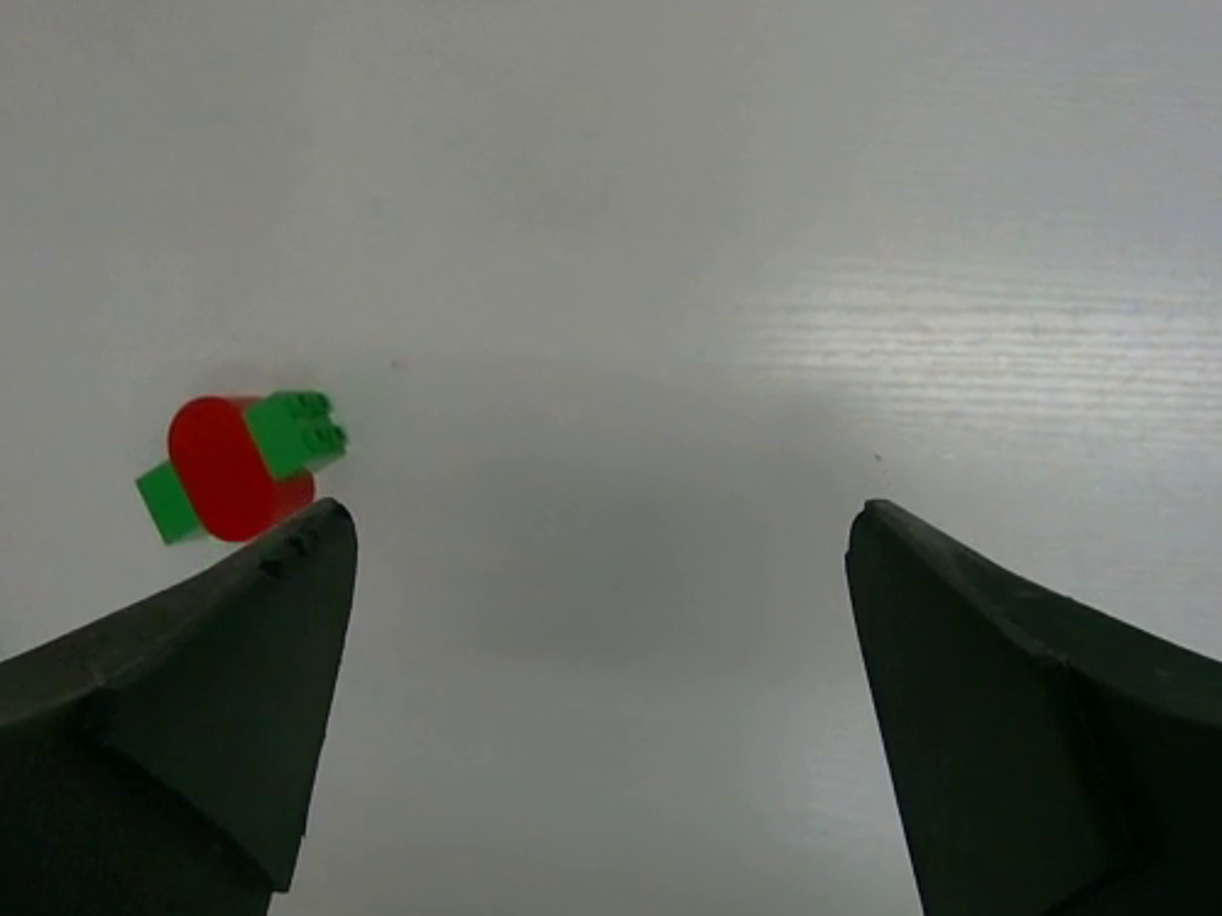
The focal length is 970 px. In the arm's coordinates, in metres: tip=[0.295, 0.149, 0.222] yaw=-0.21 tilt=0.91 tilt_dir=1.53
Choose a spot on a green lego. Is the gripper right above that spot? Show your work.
Green lego: pixel (292, 427)
Spot straight below the gripper: (735, 458)
Offset right in the image: about -0.174 m
Offset up in the image: about 0.014 m
Image right, in the arm's axes = (cos(yaw), sin(yaw)) = (cos(-0.21), sin(-0.21)) = (0.978, -0.208)
Image up, in the arm's axes = (-sin(yaw), cos(yaw)) = (0.208, 0.978)
Move = offset right * image right + offset up * image up = -0.174 * (0.978, -0.208) + 0.014 * (0.208, 0.978) = (-0.167, 0.050) m
New position = tip + move = (0.295, 0.149) + (-0.167, 0.050) = (0.128, 0.199) m
Distance to move = sqrt((-0.167)^2 + 0.050^2) = 0.174 m
Lined up (within 0.02 m)? 0.174 >= 0.02, so no
